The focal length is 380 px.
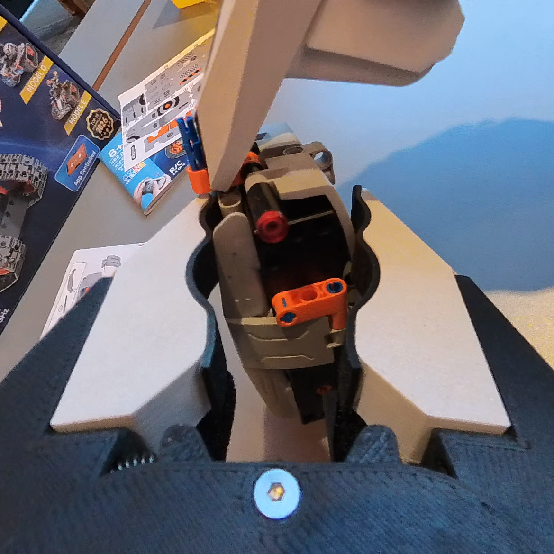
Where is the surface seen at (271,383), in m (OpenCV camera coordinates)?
(-0.001, 0.038, 0.151)

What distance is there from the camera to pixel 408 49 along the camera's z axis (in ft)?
0.295

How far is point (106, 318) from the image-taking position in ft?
0.277

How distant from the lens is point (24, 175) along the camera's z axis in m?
0.332

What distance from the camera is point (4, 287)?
13.61 inches

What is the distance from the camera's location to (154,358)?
0.077 meters

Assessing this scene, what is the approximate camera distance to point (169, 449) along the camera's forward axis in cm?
6.3

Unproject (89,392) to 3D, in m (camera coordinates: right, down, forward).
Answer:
(-0.033, 0.019, 0.072)

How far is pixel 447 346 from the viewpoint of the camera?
0.076 meters

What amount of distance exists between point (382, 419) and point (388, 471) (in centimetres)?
1.7

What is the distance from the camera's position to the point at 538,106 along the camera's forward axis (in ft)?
0.645

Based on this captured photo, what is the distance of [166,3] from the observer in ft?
1.526

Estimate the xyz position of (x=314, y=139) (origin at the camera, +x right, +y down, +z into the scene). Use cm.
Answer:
(2.8, -10.3, 26.4)
